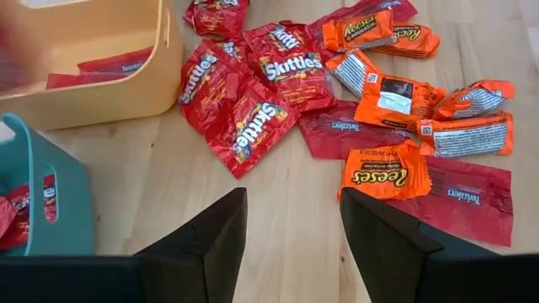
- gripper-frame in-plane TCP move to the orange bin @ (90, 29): left 224 mm; up 84 mm
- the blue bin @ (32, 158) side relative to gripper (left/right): left
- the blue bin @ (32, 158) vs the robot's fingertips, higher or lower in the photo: higher
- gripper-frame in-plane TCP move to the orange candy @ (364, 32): right 82 mm; up 77 mm
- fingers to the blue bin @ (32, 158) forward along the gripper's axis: 84 mm
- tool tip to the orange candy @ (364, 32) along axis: 201 mm
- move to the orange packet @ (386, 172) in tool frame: right 85 mm; down 37 mm; forward 113 mm
